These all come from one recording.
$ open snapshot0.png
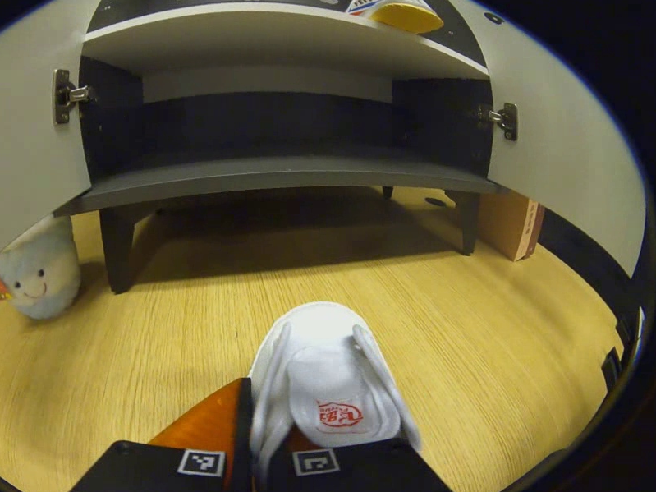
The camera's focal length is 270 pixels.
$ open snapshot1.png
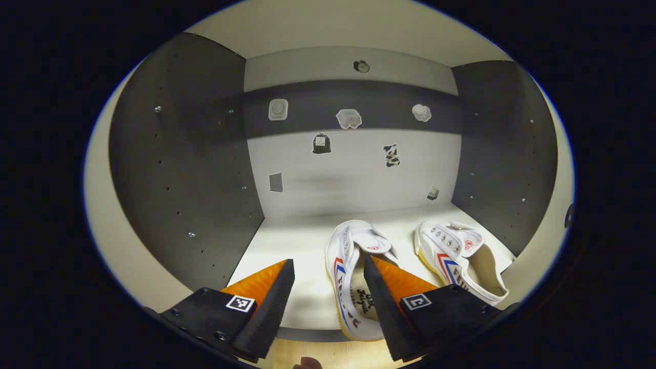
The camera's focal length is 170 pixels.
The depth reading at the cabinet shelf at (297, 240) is twenty-nine centimetres.
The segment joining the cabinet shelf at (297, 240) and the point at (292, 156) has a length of eighteen centimetres.
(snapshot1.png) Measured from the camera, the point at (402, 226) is thirty-one centimetres away.
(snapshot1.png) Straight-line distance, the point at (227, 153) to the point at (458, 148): fifty centimetres.
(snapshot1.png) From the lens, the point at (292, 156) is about thirty-one centimetres away.
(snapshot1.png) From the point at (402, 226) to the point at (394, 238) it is five centimetres.
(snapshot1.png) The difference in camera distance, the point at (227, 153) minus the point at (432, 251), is five centimetres.
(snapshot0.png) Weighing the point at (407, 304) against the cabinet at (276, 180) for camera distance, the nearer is the cabinet at (276, 180).
